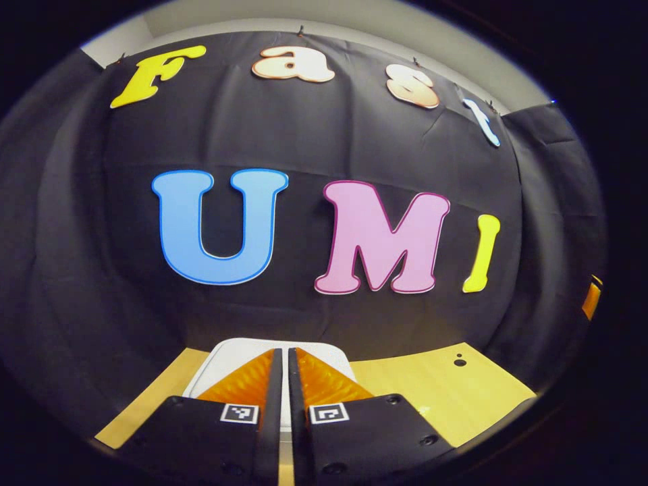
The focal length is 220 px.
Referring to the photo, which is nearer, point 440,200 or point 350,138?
point 350,138

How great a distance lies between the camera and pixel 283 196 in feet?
1.563

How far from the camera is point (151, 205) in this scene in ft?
1.294

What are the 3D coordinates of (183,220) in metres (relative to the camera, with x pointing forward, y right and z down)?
(0.419, -0.321, -0.063)

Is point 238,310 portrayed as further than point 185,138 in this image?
Yes

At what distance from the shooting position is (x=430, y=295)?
60.2cm

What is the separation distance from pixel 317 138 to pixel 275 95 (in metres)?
0.180

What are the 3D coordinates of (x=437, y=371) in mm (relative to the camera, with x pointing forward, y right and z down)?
(551, 431, 494)

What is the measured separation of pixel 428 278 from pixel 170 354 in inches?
34.39

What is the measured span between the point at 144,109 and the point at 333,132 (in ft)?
1.772

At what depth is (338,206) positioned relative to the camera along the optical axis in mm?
503

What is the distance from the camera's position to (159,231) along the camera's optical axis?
41.2cm

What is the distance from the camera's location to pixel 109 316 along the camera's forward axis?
1.289 ft

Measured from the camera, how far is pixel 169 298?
17.92 inches

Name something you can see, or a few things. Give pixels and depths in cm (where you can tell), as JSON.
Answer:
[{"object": "wooden table", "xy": [440, 392]}, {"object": "garbage bin", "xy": [237, 354], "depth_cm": 27.0}]

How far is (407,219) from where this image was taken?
1.762 ft

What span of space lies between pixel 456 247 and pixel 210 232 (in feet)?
2.273
